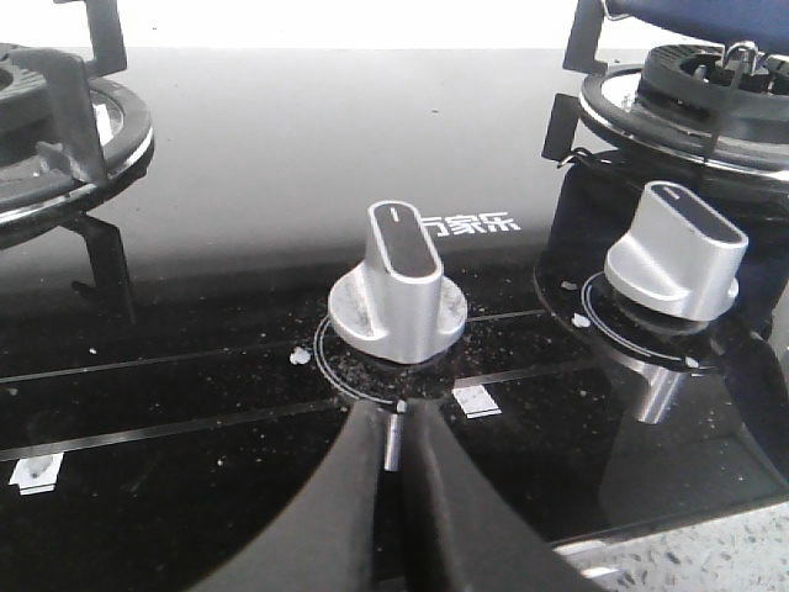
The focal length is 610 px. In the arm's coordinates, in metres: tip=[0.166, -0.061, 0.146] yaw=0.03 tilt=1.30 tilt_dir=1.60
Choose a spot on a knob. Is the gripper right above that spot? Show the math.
Knob: at (396, 307)
Spot straight below the gripper: (383, 548)
Offset right in the image ≈ 0.001 m
Offset up in the image ≈ 0.054 m
Image right, in the arm's axes = (cos(yaw), sin(yaw)) = (cos(0.03), sin(0.03)) = (1.000, 0.030)
Image up, in the arm's axes = (-sin(yaw), cos(yaw)) = (-0.030, 1.000)
Move = offset right × image right + offset up × image up = 0.001 × (1.000, 0.030) + 0.054 × (-0.030, 1.000) = (-0.001, 0.054) m
New position = tip + move = (0.166, -0.061) + (-0.001, 0.054) = (0.165, -0.007) m
Distance to move = √((-0.001)² + 0.054²) = 0.054 m
Lined up (within 0.02 m)? 0.054 ≥ 0.02, so no
